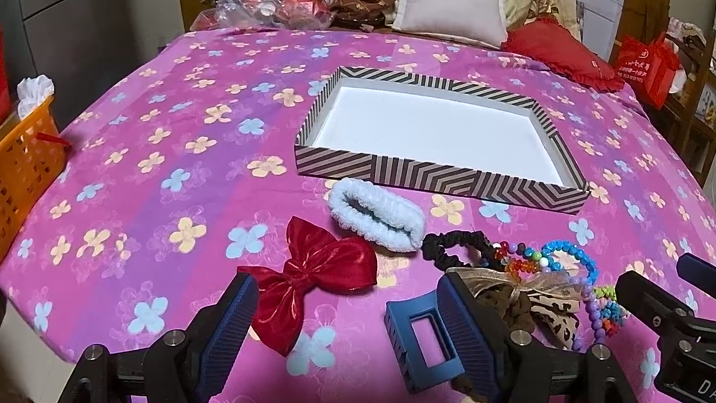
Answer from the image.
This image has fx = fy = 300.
1. To make the red bow bump the black scrunchie seen at (x=436, y=243) by a sideways shove, should the shove go rightward or leftward, as the camera sees it?
a) leftward
b) rightward
b) rightward
2. In pixel coordinates, is x of the black scrunchie seen at (x=436, y=243) minus x of the red bow negative or positive?
a) positive
b) negative
a) positive
